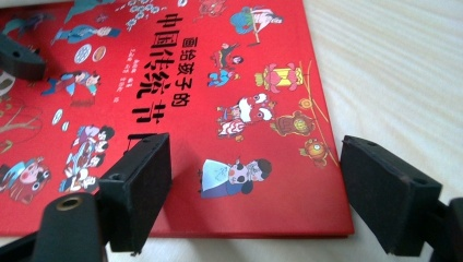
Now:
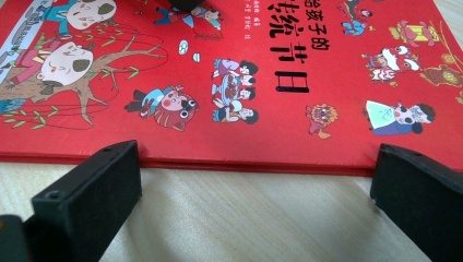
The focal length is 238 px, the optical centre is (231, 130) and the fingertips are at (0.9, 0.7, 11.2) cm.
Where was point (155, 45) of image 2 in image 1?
[34, 116]
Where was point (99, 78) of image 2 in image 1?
out of view
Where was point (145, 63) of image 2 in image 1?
[20, 136]
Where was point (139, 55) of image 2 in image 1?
[18, 128]
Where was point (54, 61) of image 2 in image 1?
out of view
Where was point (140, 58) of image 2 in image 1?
[17, 131]
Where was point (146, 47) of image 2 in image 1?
[27, 119]
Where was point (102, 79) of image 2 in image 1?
out of view
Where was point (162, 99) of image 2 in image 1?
[22, 172]
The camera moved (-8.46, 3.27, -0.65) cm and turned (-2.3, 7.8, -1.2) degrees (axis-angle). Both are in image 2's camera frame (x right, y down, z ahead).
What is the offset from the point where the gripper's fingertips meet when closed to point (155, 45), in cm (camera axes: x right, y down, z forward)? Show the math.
In image 1: (34, 116)
Lens distortion: small
With the camera's turn undone = (34, 116) rotated by (2.3, -7.8, 1.2) degrees = (-28, 99)
Parallax in x = -28 − 155 = -183 px
Pixels from centre = -28 − 231 = -259 px
Depth = (focal length × move right − pixels from centre × move ahead) ÷ parallax = (238 × (-8.46) − (-259) × (-0.65)) ÷ (-183) = (-2013.48 − 168.35) ÷ (-183) = -2181.83 ÷ (-183) = 11.9 cm
Right of the camera = (x − centre x) × depth ÷ focal length = (155 − 231) × 11.9 ÷ 238 = -3.8 cm
Down from the camera = (y − centre y) × depth ÷ focal length = (45 − 130) × 11.9 ÷ 238 = -4.2 cm
From the fingertips = (right, down, depth) − fingertips = (-3.8, -4.2, 11.9) − (0.9, 0.7, 11.2) = (-4.7, -4.9, 0.7) cm
Between the fingers? no
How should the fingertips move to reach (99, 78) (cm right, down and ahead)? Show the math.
In image 1: out of view, so can't triangulate
Estimated depth ≈ 11.2 cm
Right of the camera = (x − centre x) × depth ÷ focal length = (99 − 231) × 11.2 ÷ 238 = -6.2 cm
Down from the camera = (y − centre y) × depth ÷ focal length = (78 − 130) × 11.2 ÷ 238 = -2.4 cm
From the fingertips = (right, down, depth) − fingertips = (-6.2, -2.4, 11.2) − (0.9, 0.7, 11.2) = (-7.1, -3.1, 0.0) cm
Between the fingers? no
